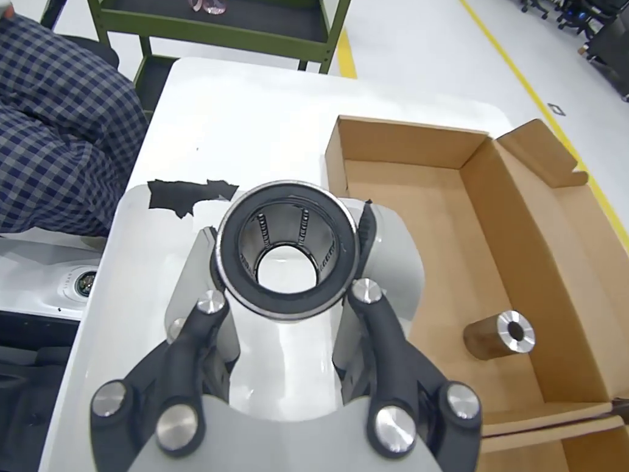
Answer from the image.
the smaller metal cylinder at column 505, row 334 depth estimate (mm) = 256
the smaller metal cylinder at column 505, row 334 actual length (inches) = 2.5
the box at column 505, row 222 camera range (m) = 0.345
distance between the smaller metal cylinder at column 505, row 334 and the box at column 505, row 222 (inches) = 5.9
